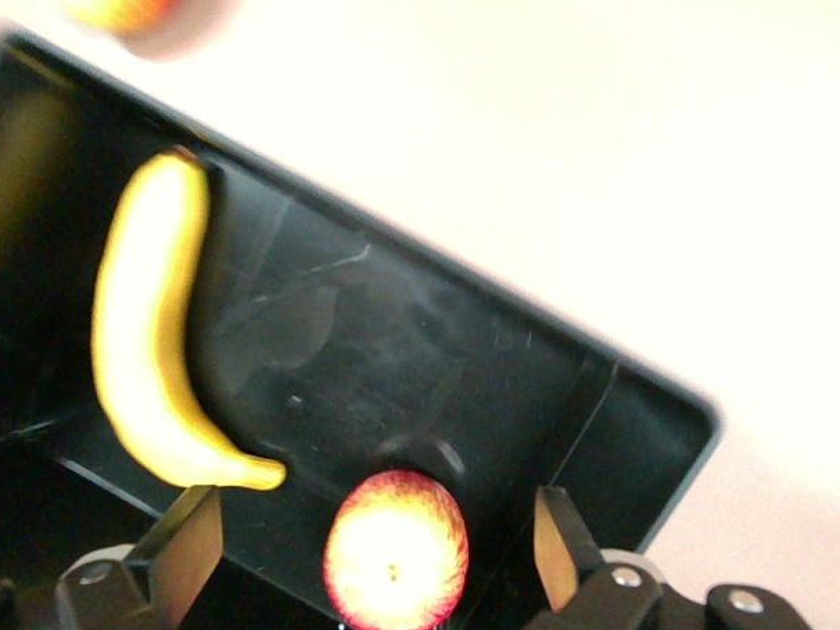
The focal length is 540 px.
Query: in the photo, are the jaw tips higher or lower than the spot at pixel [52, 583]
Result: higher
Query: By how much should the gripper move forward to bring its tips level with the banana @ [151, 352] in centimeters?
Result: 12.0 centimetres
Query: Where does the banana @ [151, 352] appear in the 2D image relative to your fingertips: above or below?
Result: above
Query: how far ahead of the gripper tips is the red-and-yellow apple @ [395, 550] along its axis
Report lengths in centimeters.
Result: 7.3 centimetres
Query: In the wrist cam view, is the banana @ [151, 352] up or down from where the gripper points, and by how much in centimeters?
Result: 3.2 centimetres up
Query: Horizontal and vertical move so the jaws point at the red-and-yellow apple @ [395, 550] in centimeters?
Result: 0.3 centimetres right, 5.1 centimetres down
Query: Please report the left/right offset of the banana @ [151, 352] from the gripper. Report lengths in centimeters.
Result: 12.7 centimetres left
